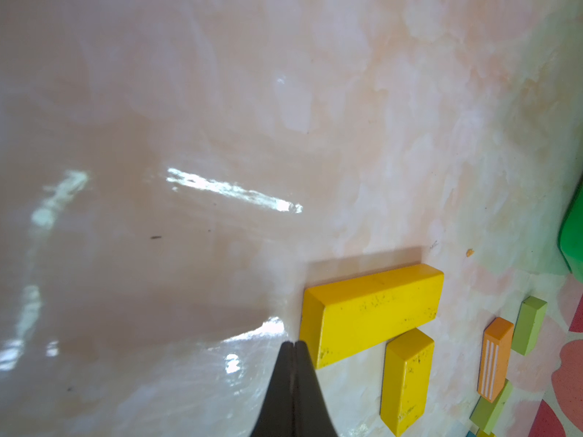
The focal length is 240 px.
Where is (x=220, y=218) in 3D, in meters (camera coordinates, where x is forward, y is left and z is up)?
(0.084, 0.024, 0.000)

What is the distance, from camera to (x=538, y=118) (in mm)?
195

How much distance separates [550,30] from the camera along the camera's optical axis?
173mm

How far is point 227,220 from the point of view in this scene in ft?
0.282

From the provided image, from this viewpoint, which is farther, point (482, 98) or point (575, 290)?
point (575, 290)

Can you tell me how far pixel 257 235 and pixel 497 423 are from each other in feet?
1.625

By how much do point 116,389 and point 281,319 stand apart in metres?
0.060

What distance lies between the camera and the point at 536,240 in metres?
0.260

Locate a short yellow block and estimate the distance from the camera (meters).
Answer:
(406,378), 0.148 meters

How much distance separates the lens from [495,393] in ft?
0.847

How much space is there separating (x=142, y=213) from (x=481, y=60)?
18.8 cm

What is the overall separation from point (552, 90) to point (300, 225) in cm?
25.3

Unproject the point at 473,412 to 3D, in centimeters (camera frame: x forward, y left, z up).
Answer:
(28.1, -20.9, -21.0)

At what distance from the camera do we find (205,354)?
93 mm

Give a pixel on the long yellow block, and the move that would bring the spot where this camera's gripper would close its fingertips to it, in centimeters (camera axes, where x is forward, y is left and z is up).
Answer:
(372,310), offset (1.9, -3.7, 0.8)

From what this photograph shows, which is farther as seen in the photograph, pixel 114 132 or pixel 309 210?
pixel 309 210

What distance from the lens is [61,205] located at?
0.063m

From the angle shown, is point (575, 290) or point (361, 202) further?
point (575, 290)

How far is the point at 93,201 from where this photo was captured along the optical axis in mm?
66
